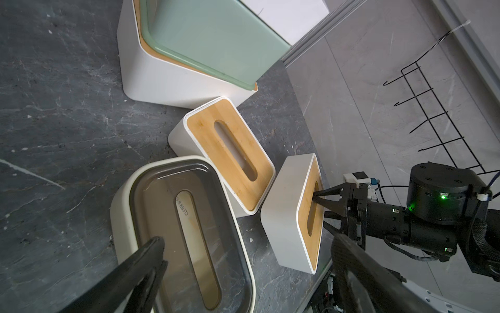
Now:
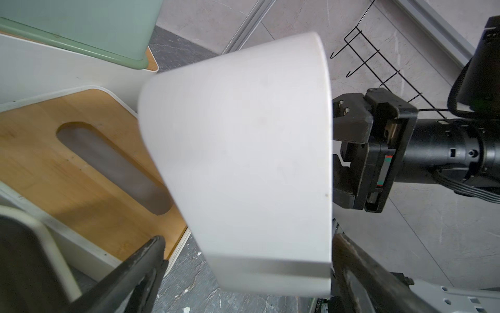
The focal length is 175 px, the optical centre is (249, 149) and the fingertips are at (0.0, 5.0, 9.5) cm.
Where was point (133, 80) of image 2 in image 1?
[245, 95]
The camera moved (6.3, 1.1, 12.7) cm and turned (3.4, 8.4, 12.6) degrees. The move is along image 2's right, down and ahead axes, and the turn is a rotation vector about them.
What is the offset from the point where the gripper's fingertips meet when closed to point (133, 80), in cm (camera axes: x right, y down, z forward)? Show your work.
Match in image 1: (245, 95)
Lens distortion: small
Corrected for the turn = (245, 95) rotated by (-3.4, -8.4, -12.6) degrees = (209, 110)
Parallax in x = 209 − 133 = 76 px
Pixels from centre = 209 − 249 = -40 px
Depth = (focal length × move right − pixels from centre × move ahead) ÷ parallax = (175 × 6.3 − (-40) × 12.7) ÷ 76 = (1102.5 − (-508)) ÷ 76 = 1610.5 ÷ 76 = 21.2 cm
Right of the camera ≈ -14.1 cm
Down from the camera ≈ -7.8 cm
Offset = (right, down, depth) − fingertips = (-14.1, -7.8, 21.2) − (0.0, 5.0, 9.5) = (-14.1, -12.8, 11.7) cm
Between the fingers? no
